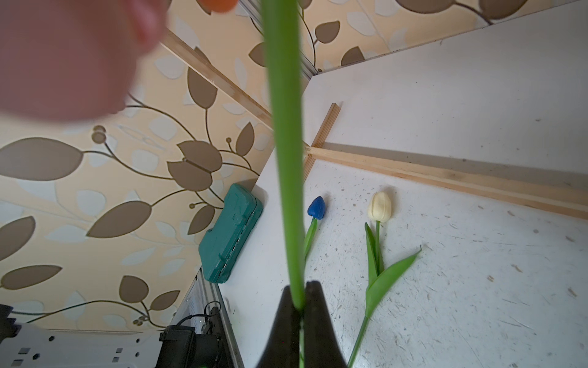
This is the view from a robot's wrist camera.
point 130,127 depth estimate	0.549 m.
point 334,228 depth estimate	0.385 m.
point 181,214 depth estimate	0.667 m.
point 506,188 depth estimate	0.205 m.
